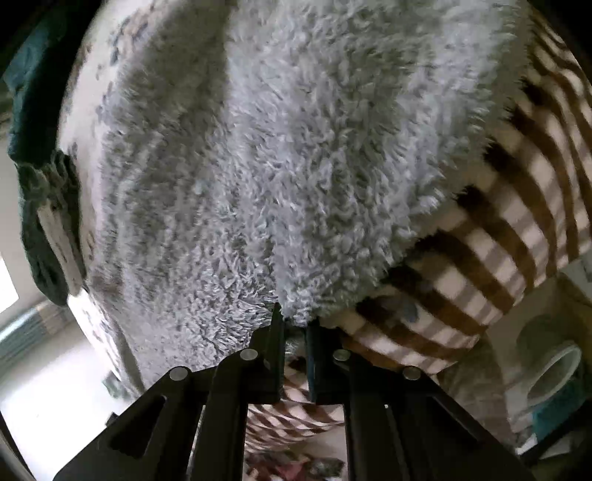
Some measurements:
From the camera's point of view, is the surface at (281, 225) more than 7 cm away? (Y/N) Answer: Y
